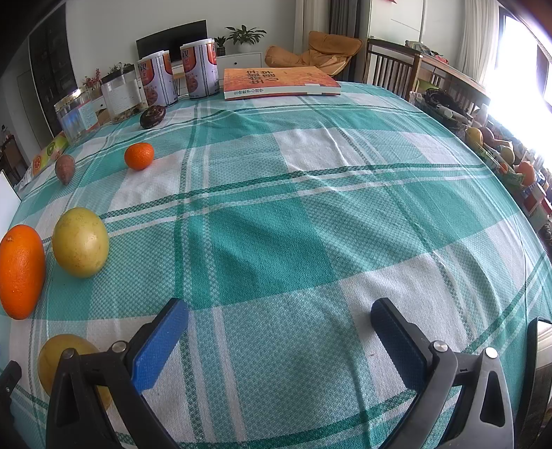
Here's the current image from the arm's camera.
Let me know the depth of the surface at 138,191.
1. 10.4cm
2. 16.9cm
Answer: 2
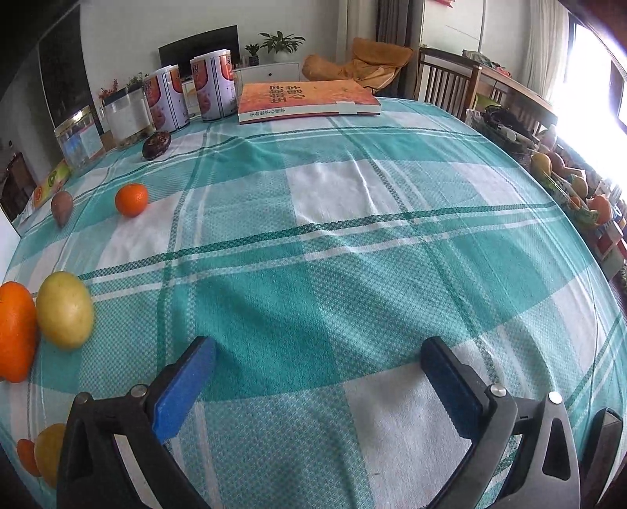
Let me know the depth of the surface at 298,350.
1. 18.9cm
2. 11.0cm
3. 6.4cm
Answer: 2
